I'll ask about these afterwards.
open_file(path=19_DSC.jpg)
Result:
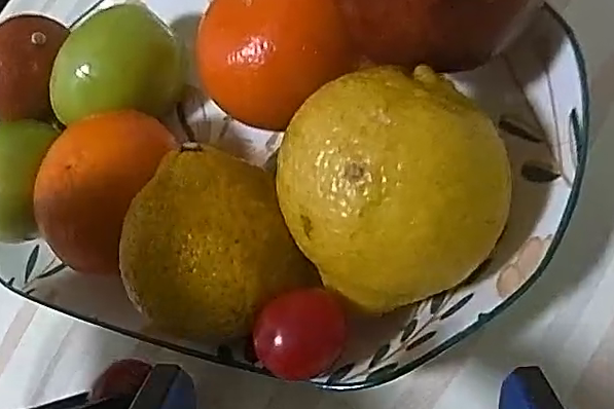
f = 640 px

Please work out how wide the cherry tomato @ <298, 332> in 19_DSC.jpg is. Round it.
3 centimetres, roughly.
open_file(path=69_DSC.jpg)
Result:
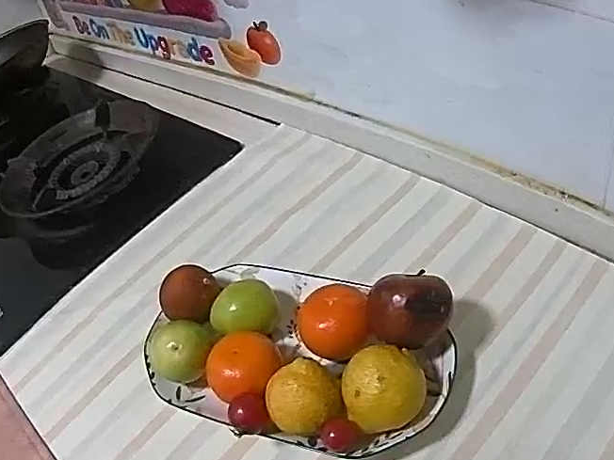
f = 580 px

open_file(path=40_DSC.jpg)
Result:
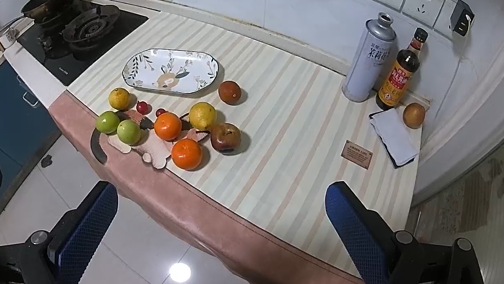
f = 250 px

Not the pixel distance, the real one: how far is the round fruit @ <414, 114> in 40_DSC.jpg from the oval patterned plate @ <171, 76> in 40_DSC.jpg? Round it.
Roughly 67 centimetres in a straight line.
